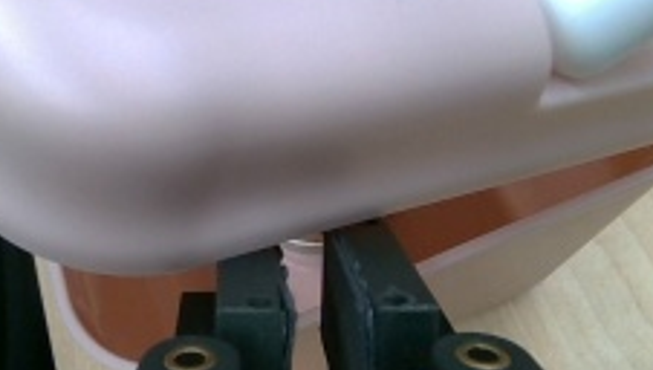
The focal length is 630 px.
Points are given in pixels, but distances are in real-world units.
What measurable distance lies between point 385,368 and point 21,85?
0.173 ft

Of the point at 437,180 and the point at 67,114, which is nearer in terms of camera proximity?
the point at 67,114

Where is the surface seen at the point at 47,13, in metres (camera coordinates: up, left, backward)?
(0.019, 0.031, -0.067)

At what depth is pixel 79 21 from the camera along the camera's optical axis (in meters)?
0.068

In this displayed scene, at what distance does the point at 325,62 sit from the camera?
0.246ft

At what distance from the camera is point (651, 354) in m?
0.247

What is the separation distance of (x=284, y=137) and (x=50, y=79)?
27 millimetres

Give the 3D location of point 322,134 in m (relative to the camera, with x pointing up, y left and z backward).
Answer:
(0.006, 0.001, -0.077)

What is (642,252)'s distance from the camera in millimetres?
263

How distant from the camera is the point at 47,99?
2.59 inches

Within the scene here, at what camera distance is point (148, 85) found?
68mm

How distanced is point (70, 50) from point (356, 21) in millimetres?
34

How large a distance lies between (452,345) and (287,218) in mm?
28

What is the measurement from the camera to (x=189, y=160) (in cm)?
7.1

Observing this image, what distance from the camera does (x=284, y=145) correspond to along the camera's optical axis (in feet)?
0.249

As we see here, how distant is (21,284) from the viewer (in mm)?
265

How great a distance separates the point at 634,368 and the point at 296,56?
223 millimetres

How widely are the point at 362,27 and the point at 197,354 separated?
43mm

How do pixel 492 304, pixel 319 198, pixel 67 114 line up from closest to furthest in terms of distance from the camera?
pixel 67 114 → pixel 319 198 → pixel 492 304

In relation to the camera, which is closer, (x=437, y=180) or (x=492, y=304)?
(x=437, y=180)

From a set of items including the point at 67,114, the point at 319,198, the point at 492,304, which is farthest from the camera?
the point at 492,304

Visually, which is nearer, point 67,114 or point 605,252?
point 67,114

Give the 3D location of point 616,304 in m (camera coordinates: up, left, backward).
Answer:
(-0.046, -0.110, -0.255)
